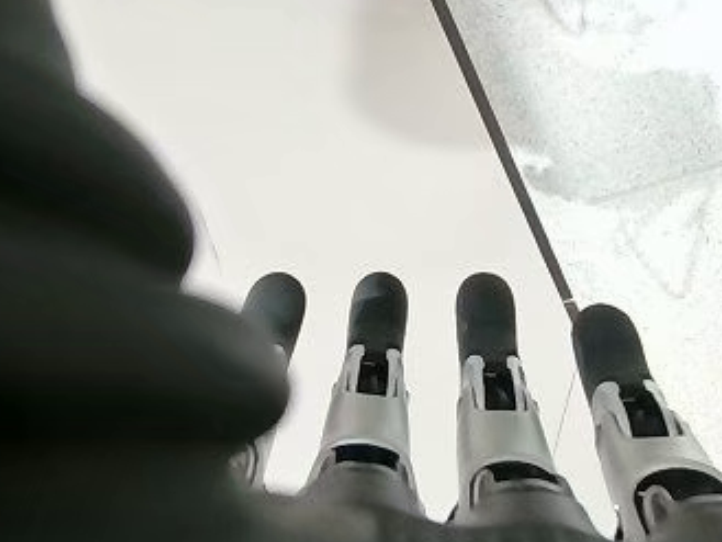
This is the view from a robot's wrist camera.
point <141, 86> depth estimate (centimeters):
26.9
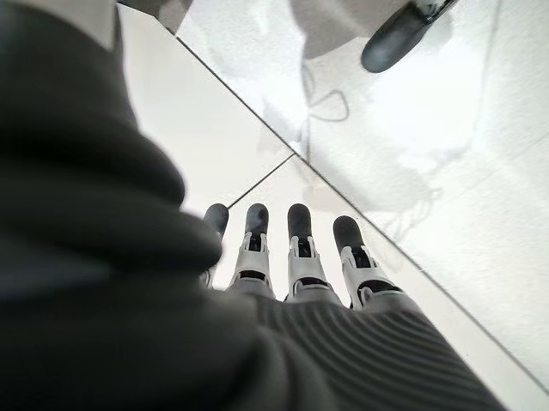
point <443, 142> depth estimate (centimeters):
48.4
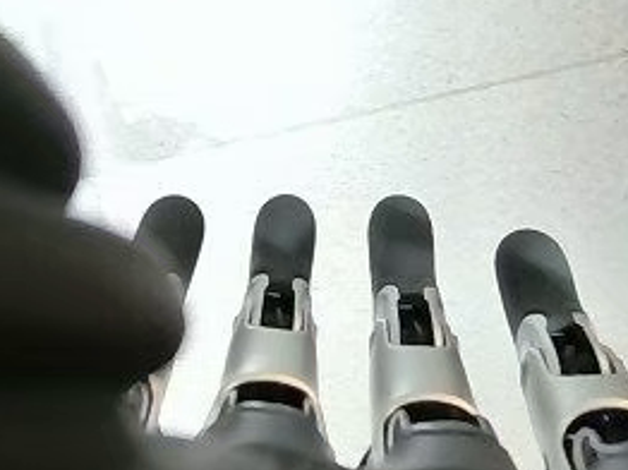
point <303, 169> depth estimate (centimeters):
58.0
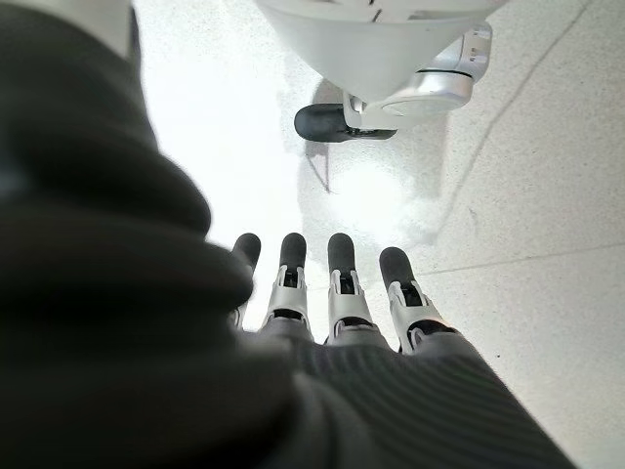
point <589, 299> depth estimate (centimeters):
49.7
